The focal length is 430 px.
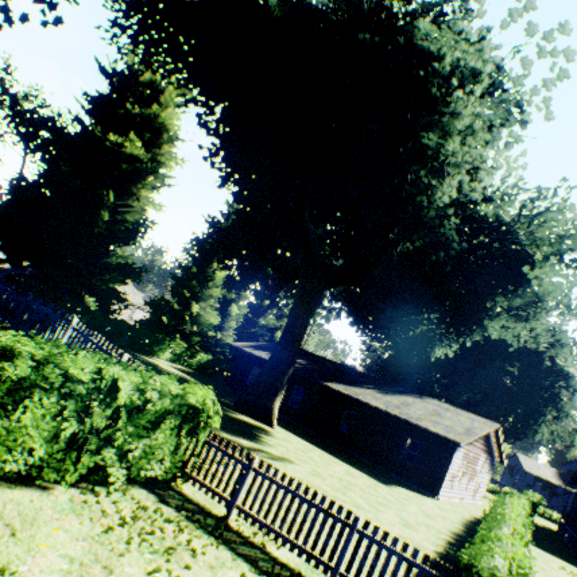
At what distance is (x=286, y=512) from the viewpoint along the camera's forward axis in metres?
8.17

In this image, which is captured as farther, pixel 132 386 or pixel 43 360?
pixel 132 386

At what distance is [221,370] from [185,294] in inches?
346

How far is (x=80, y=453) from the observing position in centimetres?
860

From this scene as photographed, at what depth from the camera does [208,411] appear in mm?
9343

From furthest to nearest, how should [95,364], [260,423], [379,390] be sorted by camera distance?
[379,390] → [260,423] → [95,364]

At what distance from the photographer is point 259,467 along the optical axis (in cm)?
882

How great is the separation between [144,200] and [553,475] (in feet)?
236

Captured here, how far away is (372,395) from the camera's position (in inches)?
1132

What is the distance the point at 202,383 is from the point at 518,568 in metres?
28.6

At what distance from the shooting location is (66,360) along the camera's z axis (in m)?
6.86

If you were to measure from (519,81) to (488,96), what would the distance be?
3811mm

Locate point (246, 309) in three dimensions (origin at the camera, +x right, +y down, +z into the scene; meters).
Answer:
(-4.32, 2.50, 47.16)

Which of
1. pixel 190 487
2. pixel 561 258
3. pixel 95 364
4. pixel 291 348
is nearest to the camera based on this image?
pixel 95 364

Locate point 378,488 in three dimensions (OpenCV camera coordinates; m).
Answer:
(4.24, 9.49, 19.13)

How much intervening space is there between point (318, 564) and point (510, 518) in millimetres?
9632

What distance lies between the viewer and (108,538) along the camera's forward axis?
6343mm

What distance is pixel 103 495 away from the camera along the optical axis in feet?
25.3

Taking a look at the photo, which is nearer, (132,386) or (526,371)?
(132,386)

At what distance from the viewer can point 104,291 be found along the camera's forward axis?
41.2 m

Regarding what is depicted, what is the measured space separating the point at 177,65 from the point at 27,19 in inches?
316

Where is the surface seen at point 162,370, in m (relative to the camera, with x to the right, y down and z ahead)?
(-8.47, 5.77, 30.44)

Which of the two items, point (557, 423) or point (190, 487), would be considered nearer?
point (190, 487)
